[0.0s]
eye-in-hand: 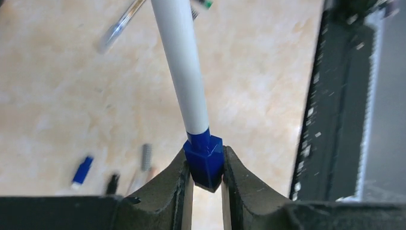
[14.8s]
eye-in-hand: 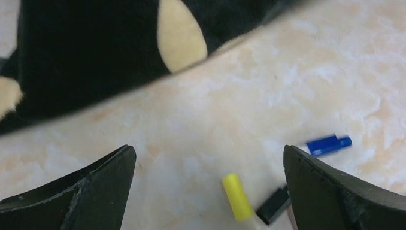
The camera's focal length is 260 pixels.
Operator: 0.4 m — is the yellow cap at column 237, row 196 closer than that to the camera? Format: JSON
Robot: {"result": true}
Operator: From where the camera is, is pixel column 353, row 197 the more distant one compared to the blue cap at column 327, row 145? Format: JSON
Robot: {"result": false}
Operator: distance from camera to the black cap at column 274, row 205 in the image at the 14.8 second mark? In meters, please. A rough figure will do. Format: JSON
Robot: {"result_m": 0.17}
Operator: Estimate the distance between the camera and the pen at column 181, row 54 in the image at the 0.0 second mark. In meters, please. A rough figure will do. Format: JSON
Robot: {"result_m": 0.07}
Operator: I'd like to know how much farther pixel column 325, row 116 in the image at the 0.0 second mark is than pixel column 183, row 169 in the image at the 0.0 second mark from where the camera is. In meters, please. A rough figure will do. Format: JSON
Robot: {"result_m": 0.33}
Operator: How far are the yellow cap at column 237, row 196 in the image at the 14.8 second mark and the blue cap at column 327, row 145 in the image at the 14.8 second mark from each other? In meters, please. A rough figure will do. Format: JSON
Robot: {"result_m": 0.07}
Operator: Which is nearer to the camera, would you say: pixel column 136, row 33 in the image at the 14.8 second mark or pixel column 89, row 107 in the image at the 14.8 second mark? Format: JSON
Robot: {"result": "pixel column 136, row 33 in the image at the 14.8 second mark"}
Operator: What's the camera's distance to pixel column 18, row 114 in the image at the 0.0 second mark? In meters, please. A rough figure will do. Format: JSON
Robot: {"result_m": 0.31}
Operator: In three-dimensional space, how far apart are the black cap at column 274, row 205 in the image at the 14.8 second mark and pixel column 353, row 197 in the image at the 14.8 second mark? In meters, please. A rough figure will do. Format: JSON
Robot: {"result_m": 0.10}
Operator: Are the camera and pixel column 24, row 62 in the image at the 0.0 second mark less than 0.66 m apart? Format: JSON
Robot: {"result": true}
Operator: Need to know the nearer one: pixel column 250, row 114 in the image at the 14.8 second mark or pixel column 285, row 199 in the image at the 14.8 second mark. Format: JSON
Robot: {"result": "pixel column 285, row 199 in the image at the 14.8 second mark"}
